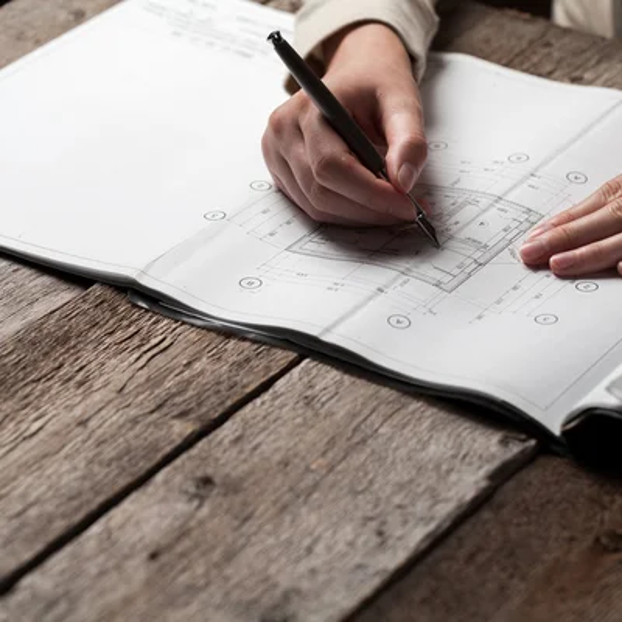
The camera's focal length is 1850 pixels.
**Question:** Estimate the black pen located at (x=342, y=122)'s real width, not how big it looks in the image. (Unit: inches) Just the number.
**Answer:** 0.4

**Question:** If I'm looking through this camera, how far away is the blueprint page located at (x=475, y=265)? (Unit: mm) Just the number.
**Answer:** 888

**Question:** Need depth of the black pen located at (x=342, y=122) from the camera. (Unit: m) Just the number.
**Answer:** 0.921

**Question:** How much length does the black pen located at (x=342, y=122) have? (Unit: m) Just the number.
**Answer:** 0.135

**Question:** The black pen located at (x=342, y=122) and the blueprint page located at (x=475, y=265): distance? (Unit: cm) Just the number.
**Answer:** 10.3

